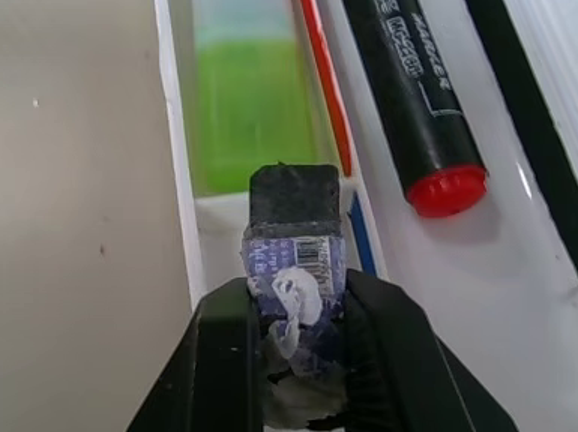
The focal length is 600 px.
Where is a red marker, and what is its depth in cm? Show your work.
Pixel: (437, 158)
Opposite edges: (361, 54), (429, 30)
Apparent span = sqrt((429 - 361)^2 + (54 - 30)^2) = 72 px
Real span ≈ 1.5 cm
Distance = focal length * real span / apparent span = 600 * 1.5 / 72 = 12.5 cm
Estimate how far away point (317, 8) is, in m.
0.142
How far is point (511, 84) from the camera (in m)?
0.137
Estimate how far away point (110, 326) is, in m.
0.122
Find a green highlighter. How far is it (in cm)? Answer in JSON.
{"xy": [249, 120], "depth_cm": 12.3}
